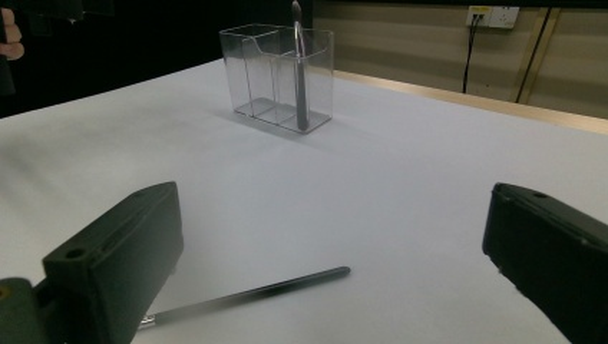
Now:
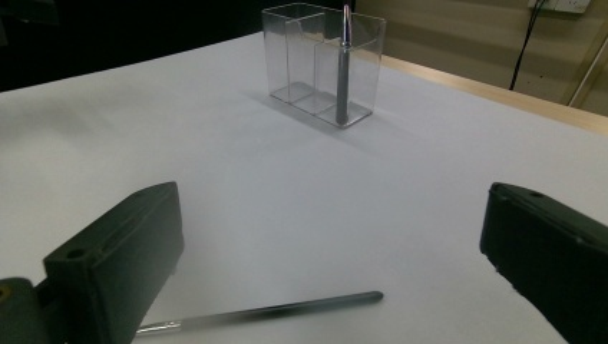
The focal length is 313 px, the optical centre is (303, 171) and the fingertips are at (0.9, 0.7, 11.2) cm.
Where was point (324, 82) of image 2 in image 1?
[284, 96]
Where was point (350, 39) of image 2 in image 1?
[303, 50]
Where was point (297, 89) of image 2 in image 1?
[260, 104]
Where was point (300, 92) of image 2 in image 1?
[263, 106]
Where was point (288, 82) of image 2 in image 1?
[251, 98]
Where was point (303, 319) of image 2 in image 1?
[281, 298]
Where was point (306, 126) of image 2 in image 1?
[270, 135]
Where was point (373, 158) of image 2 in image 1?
[335, 157]
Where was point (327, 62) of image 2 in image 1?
[284, 75]
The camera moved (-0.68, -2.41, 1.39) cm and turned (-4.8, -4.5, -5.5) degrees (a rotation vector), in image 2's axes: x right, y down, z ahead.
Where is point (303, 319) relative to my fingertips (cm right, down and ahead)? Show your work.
Same point in image 1: (281, 298)
Lens distortion: small
With the camera's turn undone = (281, 298) rotated by (4.8, 4.5, 5.5) degrees = (295, 267)
Parallax in y = 267 − 319 = -52 px
Pixels from centre = 267 − 171 = 96 px
Depth = (focal length × move down − pixels from centre × move ahead) / parallax = (313 × (-2.41) − 96 × 1.39) / (-52) = (-754.33 − 133.44) / (-52) = -887.77 / (-52) = 17.1 cm
Right of the camera = (x − centre x) × depth / focal length = (303 − 303) × 17.1 / 313 = 0.0 cm
Down from the camera = (y − centre y) × depth / focal length = (319 − 171) × 17.1 / 313 = 8.1 cm
From the fingertips = (right, down, depth) − fingertips = (0.0, 8.1, 17.1) − (0.9, 0.7, 11.2) = (-0.9, 7.4, 5.9) cm
Between the fingers? no
